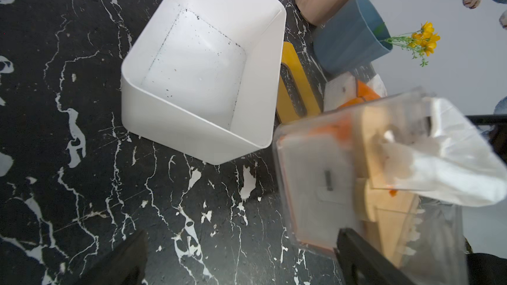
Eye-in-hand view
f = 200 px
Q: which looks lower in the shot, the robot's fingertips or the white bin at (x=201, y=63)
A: The robot's fingertips
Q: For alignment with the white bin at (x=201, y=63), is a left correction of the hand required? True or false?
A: True
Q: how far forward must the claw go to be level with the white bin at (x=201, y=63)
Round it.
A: Approximately 9 in
